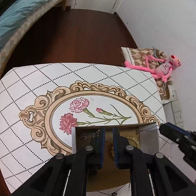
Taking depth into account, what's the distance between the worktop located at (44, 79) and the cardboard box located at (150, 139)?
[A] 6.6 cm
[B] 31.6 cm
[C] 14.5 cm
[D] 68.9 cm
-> [B] 31.6 cm
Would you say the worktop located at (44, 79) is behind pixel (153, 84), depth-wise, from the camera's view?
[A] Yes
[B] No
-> [B] No
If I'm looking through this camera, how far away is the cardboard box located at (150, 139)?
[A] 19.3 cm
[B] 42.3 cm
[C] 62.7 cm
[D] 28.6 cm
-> [A] 19.3 cm
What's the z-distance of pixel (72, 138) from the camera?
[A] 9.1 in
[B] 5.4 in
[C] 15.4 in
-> [B] 5.4 in
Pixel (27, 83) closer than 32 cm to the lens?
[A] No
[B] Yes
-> [B] Yes
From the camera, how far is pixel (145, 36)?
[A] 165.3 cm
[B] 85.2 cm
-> [B] 85.2 cm
